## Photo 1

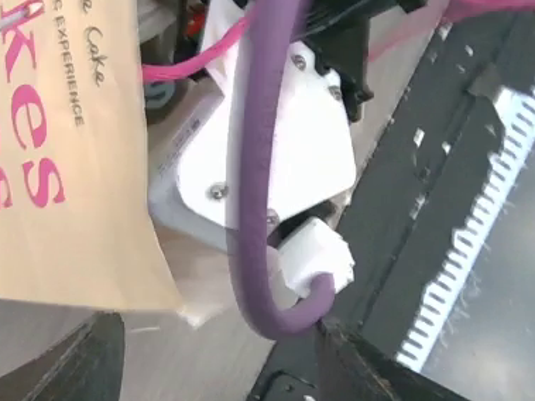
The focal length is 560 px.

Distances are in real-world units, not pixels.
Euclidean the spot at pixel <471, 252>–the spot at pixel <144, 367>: 297 mm
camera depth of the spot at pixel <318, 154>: 166 mm
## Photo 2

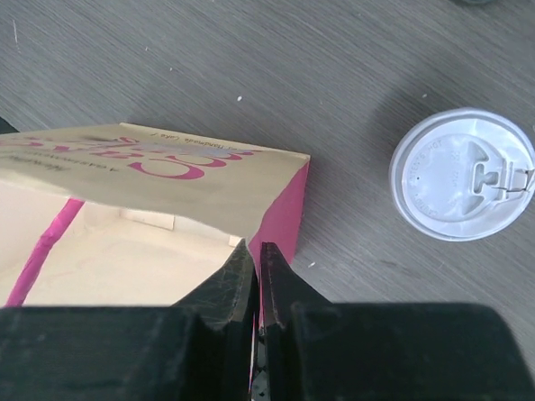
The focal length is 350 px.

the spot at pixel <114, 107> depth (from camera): 389 mm
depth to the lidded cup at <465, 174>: 233 mm
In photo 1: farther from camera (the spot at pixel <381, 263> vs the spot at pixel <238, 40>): the spot at pixel <381, 263>
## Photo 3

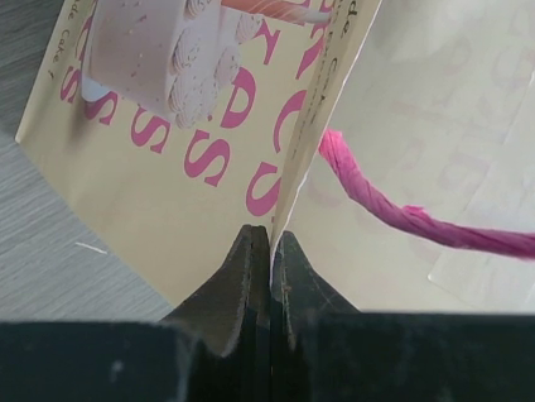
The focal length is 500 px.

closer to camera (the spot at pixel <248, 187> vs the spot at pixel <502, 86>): the spot at pixel <248, 187>
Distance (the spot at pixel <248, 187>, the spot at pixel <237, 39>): 51 mm
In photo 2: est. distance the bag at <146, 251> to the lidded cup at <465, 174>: 280 mm
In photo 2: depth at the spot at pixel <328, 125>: 341 mm
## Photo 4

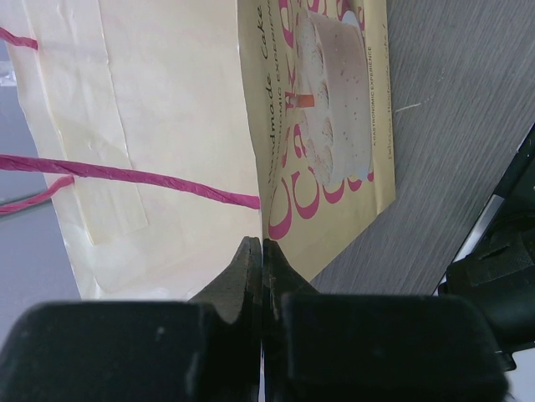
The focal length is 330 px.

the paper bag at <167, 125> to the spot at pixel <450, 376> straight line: 193 mm
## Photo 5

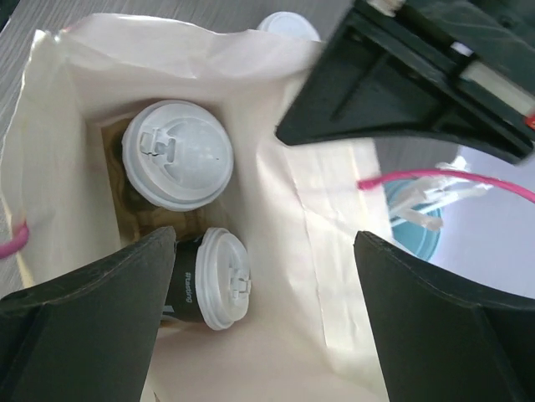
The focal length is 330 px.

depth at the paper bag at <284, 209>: 223 mm
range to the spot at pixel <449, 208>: 687 mm
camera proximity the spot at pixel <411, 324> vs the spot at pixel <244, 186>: the spot at pixel <411, 324>
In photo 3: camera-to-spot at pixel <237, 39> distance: 164 mm
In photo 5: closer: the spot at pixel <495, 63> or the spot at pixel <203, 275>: the spot at pixel <495, 63>
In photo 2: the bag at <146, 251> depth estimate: 342 mm
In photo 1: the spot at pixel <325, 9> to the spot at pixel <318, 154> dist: 47 mm
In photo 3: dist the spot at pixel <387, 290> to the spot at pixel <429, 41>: 130 mm
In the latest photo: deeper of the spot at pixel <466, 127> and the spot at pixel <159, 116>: the spot at pixel <159, 116>
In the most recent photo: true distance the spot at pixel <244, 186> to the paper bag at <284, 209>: 60 mm
